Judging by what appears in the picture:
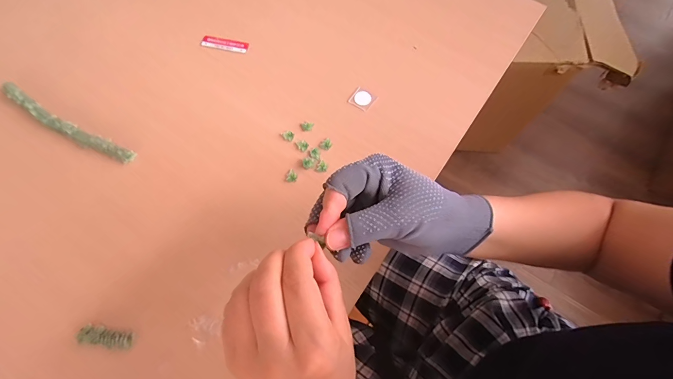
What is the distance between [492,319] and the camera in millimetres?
424

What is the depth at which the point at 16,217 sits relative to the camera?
389 millimetres

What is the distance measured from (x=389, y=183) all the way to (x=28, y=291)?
40.6cm

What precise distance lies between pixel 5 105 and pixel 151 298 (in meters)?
0.352

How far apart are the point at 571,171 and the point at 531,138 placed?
0.174 metres

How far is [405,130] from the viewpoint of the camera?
44.7 cm

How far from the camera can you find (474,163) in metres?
1.199

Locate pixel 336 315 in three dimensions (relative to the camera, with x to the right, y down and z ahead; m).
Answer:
(0.000, 0.083, 0.221)

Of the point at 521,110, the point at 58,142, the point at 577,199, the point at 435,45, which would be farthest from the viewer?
the point at 521,110

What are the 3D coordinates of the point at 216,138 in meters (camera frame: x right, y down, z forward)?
(-0.156, -0.066, 0.435)

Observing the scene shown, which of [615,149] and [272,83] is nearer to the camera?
[272,83]

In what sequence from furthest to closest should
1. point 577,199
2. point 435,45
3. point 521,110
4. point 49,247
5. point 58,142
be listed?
1. point 521,110
2. point 435,45
3. point 58,142
4. point 49,247
5. point 577,199

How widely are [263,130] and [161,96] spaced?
0.156 metres

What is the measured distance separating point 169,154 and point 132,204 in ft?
0.243

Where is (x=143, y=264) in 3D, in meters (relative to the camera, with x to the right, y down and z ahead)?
(-0.218, 0.084, 0.376)

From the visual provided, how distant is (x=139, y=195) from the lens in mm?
408

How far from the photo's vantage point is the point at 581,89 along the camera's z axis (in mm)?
1251

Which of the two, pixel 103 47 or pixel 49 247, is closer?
pixel 49 247

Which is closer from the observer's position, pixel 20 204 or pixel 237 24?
pixel 20 204

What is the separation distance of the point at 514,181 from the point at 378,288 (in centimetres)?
84.9

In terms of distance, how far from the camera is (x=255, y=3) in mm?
519

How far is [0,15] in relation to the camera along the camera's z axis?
20.78 inches

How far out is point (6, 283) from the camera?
0.364m
